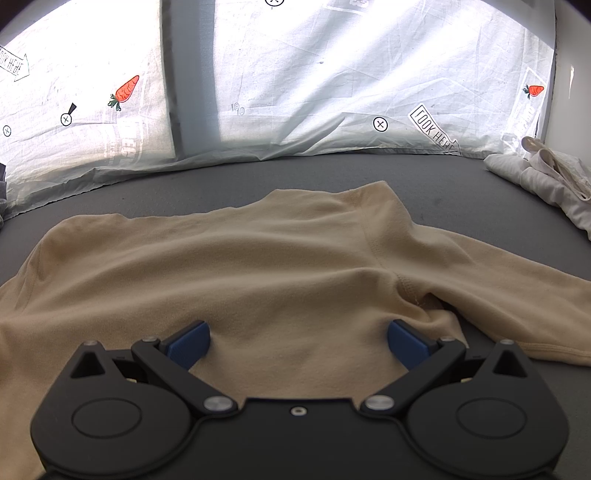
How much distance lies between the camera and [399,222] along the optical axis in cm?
21.2

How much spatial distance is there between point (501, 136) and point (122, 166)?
77.8cm

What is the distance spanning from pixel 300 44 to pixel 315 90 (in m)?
0.08

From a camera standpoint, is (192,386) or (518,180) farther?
(518,180)

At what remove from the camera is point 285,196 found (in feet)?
0.91

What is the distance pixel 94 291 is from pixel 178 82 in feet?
1.04

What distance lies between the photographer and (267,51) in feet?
1.07

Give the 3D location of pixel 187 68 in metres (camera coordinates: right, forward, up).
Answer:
(-0.166, 0.307, 0.273)

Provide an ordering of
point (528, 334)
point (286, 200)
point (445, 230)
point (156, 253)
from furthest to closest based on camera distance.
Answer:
point (286, 200) → point (445, 230) → point (156, 253) → point (528, 334)

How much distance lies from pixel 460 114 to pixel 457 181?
22.0cm

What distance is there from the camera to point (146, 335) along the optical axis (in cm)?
14.5

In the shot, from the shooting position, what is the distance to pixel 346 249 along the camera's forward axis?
20.2 cm

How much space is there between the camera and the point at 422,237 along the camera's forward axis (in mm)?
202

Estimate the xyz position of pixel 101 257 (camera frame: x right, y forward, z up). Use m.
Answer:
(-0.184, 0.204, -0.001)

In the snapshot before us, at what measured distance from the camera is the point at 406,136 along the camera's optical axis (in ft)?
1.46

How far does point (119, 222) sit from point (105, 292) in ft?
0.34

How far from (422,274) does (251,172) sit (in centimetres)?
26.9

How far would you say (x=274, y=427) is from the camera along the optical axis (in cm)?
4.9

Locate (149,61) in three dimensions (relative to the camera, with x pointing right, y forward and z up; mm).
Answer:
(-225, 282, 288)

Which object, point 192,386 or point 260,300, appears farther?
point 260,300

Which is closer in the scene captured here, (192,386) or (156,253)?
(192,386)

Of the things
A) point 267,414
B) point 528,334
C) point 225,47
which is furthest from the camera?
point 225,47

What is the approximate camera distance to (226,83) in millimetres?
346
